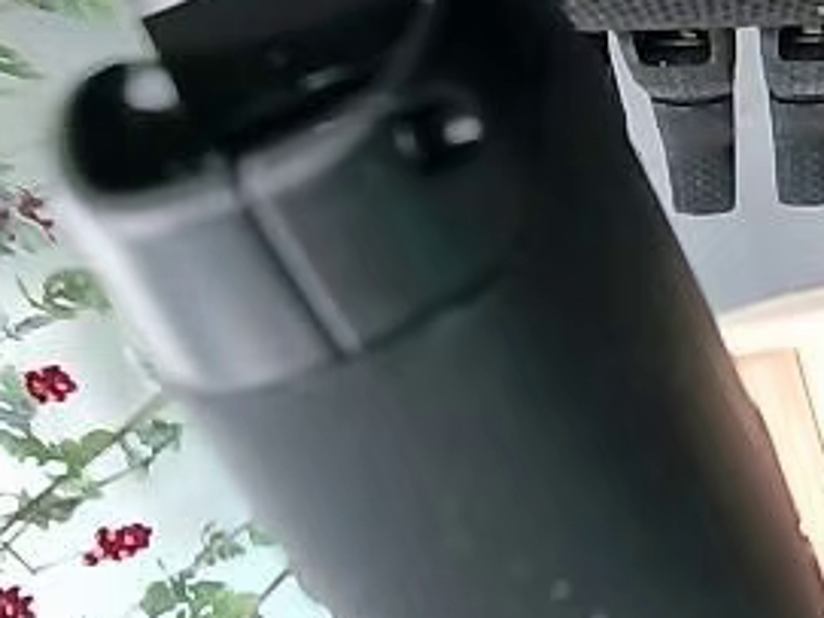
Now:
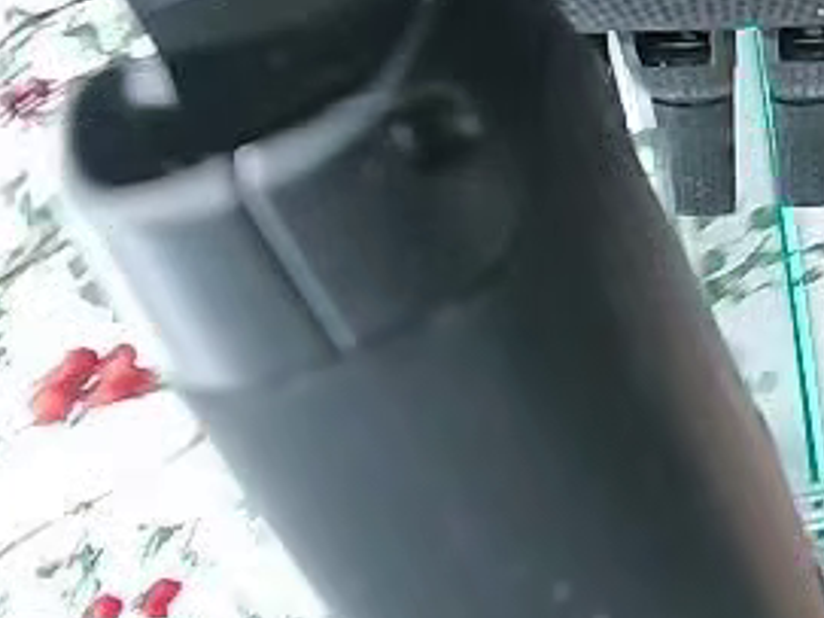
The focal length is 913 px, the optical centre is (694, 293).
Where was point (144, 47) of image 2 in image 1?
on the gripper
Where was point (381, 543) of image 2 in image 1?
on the gripper
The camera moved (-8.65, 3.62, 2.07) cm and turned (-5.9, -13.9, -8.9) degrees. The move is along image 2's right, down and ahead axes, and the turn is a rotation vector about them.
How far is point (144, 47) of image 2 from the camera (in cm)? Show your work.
In image 1: it moves with the camera, so can't triangulate
Estimated depth ≈ 5.8 cm
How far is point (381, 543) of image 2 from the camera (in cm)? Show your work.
In image 1: it moves with the camera, so can't triangulate
Estimated depth ≈ 6.5 cm
